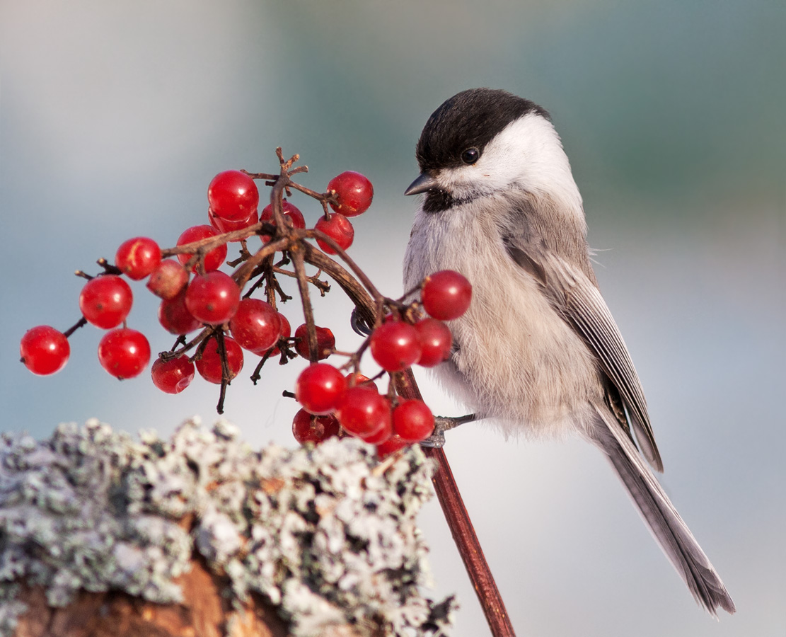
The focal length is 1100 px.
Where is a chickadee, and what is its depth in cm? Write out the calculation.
Pixel: (533, 300)
Opposite edges: (443, 104), (710, 611)
Size in the image = √((710 - 443)² + (611 - 104)²) = 573 px
Physical size ≈ 11.4 cm
Distance from the camera = focal length · physical size / size in the image = 1100 · 11.4 / 573 = 21.9 cm
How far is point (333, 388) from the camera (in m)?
0.141
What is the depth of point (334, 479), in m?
0.135
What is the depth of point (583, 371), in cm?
21.8
